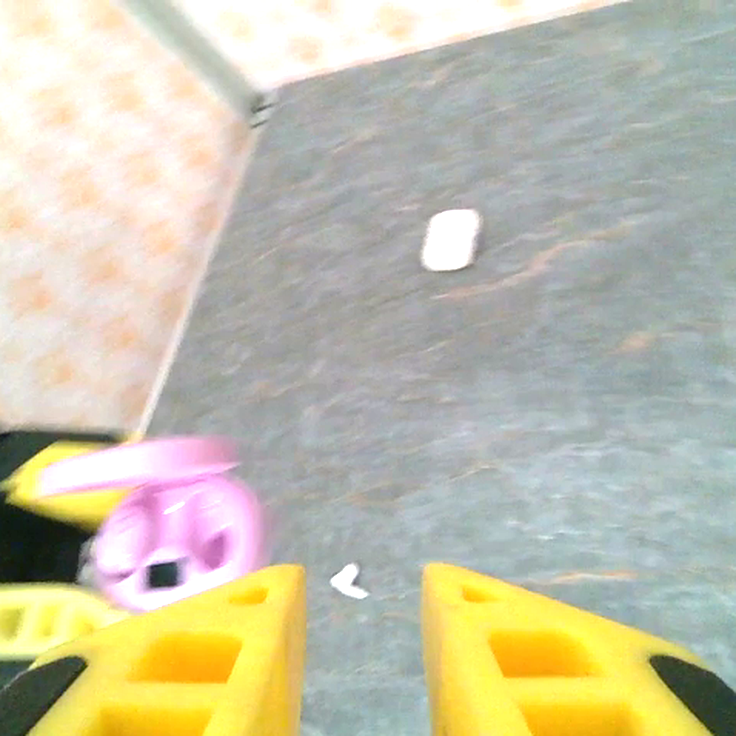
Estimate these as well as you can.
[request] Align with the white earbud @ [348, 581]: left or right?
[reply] Left
